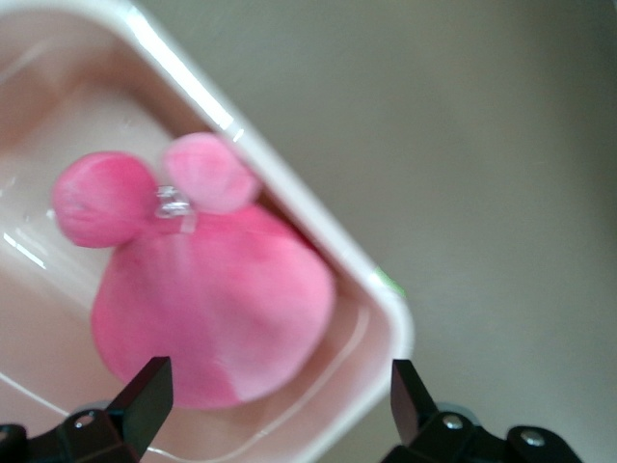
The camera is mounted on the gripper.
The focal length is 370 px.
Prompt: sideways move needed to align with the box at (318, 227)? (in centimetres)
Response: Right 1.7 centimetres.

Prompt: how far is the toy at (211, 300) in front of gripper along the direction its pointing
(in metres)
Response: Approximately 0.088 metres.

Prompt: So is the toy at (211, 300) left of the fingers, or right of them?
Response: Left.

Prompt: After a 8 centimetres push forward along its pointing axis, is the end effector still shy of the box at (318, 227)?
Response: Yes.

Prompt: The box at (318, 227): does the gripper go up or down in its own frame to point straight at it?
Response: Up.

